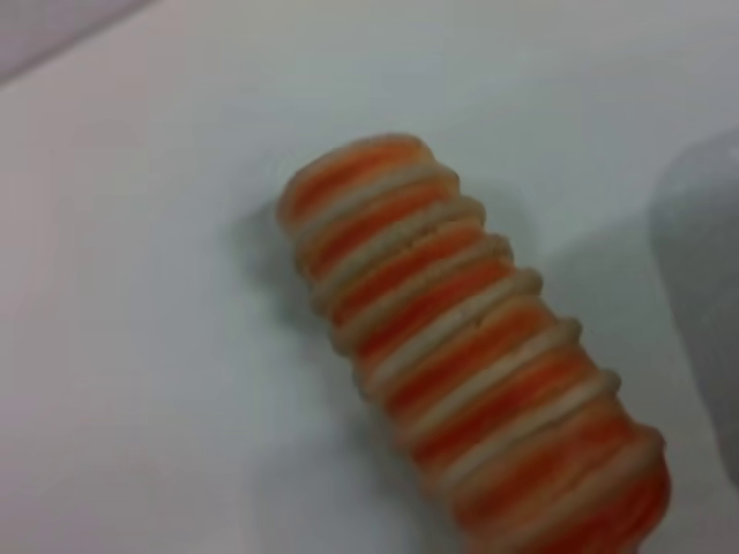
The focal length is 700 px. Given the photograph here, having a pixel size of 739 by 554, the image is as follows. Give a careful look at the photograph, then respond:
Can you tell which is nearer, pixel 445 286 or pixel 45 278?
pixel 445 286

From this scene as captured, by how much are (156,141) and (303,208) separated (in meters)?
0.074

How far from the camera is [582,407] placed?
0.596 feet

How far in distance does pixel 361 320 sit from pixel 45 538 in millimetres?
124

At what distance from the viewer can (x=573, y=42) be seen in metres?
0.256

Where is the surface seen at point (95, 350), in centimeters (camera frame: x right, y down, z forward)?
(-9.0, 2.4, 23.9)

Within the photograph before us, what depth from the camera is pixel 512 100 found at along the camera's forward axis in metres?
0.252

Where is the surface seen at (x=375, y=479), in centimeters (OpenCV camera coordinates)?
(0.4, 6.3, 22.1)

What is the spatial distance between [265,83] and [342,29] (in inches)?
1.41

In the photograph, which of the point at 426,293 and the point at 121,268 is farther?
the point at 121,268

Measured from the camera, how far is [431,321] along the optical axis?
19.3cm

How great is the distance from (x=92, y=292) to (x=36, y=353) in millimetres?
27

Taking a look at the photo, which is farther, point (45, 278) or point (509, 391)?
point (45, 278)

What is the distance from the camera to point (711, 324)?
225mm

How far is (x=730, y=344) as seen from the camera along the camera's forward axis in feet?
0.732

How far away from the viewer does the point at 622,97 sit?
0.816 ft

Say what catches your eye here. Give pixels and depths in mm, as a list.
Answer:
- bread (473, 359): 188 mm

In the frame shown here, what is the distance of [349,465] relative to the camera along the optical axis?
22.2 cm
